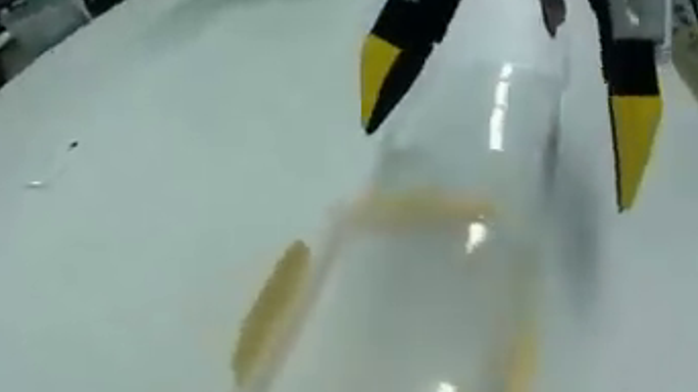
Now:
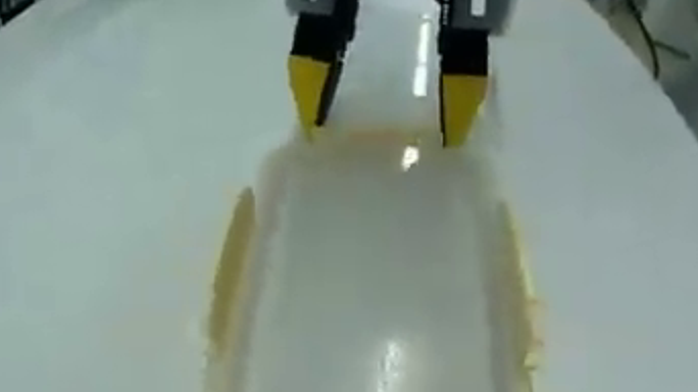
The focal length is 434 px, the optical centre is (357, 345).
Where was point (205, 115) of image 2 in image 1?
[279, 144]
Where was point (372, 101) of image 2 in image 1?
[437, 146]
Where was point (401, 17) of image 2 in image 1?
[474, 56]
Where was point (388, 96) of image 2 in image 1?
[453, 142]
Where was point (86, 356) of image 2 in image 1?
[152, 360]
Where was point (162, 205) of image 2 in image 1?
[233, 230]
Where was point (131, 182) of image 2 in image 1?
[206, 204]
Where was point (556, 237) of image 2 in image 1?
[592, 298]
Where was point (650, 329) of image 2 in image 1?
out of view
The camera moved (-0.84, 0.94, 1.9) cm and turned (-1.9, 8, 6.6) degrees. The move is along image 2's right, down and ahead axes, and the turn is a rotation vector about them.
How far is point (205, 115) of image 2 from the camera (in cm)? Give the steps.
In image 1: (279, 144)
Lens distortion: too large to triangulate
Depth by eye ≈ 22.5 cm
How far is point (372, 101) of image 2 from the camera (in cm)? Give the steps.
In image 1: (437, 146)
Lens distortion: too large to triangulate
Depth by eye ≈ 22.8 cm
